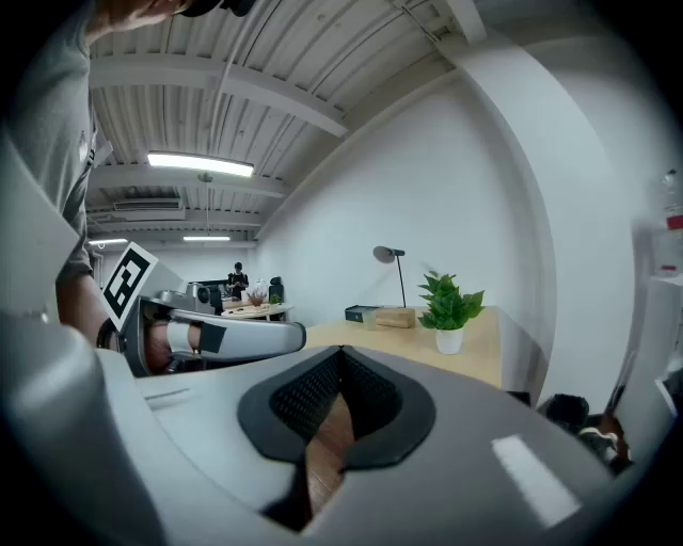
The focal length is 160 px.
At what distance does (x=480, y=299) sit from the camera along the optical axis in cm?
41.7

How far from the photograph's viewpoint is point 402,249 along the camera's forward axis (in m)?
1.255

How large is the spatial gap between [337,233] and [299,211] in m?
1.059

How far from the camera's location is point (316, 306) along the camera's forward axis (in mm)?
2236

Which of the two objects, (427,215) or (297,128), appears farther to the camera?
(297,128)

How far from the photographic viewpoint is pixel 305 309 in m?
2.480

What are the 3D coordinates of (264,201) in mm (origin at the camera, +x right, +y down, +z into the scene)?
(-1769, -1571, 3302)

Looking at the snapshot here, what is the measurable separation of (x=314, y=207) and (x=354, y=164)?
846 mm

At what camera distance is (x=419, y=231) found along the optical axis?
1135 mm

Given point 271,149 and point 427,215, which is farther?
point 271,149

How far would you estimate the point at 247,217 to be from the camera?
3.618 m

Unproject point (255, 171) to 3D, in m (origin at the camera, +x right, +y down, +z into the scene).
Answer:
(-1.417, -1.626, 2.222)

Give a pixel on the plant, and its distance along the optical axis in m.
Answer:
(449, 308), 0.448 m

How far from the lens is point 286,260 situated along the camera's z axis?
9.641 ft

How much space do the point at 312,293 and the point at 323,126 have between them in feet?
6.879

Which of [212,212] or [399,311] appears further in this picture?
[212,212]

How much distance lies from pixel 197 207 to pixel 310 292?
10.953 feet

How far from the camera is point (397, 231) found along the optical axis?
1276 millimetres
